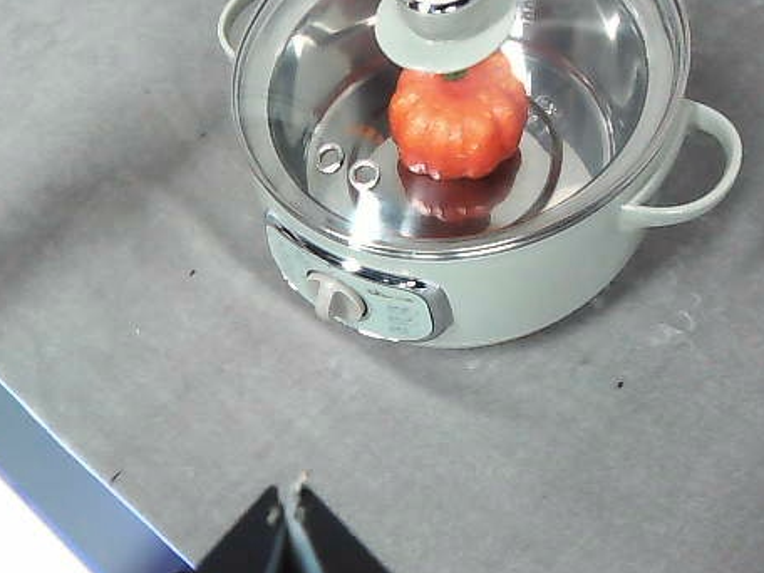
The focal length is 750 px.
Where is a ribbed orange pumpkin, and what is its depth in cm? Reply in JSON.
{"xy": [458, 114], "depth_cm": 43.4}
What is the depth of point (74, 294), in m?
0.571
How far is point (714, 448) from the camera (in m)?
0.437
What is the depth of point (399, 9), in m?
0.382
